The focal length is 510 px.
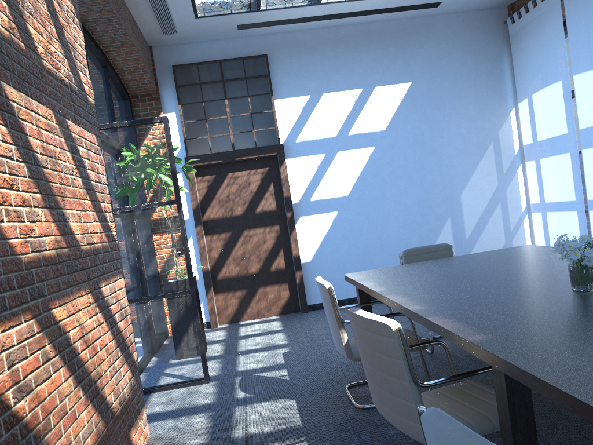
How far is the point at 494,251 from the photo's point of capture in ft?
15.5

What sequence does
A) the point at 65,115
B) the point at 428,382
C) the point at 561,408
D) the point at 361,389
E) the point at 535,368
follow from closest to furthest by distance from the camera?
the point at 535,368, the point at 428,382, the point at 65,115, the point at 561,408, the point at 361,389

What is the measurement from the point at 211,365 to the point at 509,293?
3363mm

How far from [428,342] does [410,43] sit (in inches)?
234

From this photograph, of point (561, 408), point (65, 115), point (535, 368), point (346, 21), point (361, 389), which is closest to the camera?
point (535, 368)

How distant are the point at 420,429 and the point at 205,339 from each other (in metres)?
4.24

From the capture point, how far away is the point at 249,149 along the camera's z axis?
284 inches

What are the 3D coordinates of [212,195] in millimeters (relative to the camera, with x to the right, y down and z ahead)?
(-1196, -678, 7333)

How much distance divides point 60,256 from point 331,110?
554 centimetres

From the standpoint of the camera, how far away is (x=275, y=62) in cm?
729

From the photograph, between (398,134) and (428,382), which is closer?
(428,382)

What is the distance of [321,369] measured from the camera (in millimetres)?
4625

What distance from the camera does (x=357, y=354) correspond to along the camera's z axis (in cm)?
357

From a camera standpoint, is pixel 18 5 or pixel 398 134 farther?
pixel 398 134

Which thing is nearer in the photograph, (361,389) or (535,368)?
(535,368)

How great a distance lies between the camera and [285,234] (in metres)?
7.46

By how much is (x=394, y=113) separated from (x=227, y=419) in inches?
207

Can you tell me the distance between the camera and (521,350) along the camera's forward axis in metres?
1.85

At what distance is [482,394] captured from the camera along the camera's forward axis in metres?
2.53

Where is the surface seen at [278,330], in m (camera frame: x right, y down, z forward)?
(-0.23, 1.11, 6.51)

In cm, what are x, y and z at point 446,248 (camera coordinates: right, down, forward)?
(149, 5, 507)

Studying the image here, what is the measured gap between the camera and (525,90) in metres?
7.32

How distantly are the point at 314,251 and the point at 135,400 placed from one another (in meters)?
4.33
